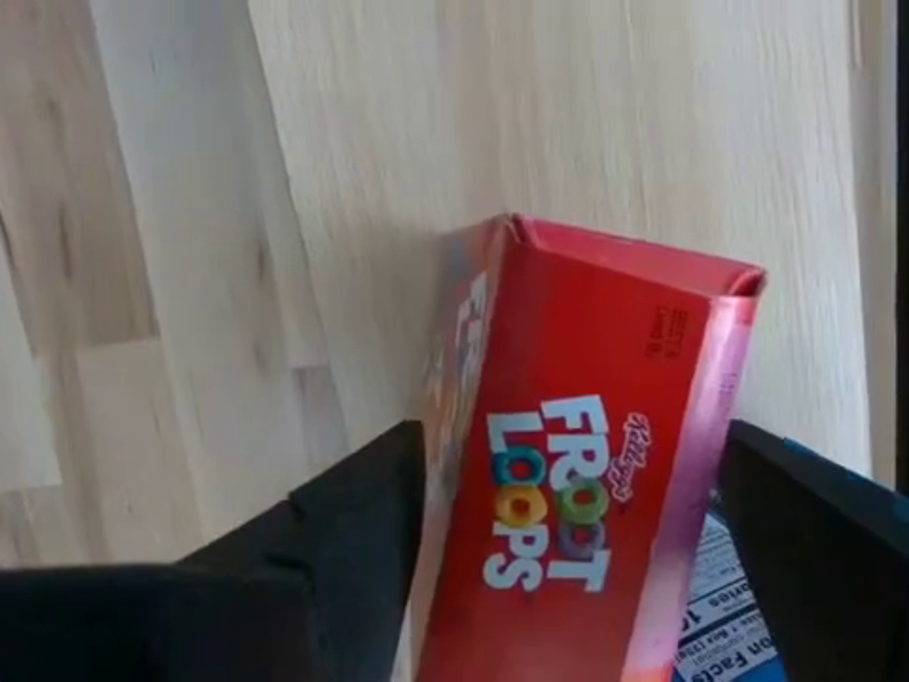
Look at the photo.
How far away from the fingertips is the red box at (x=593, y=323), in mm? Roughly is fine. Number only.
32
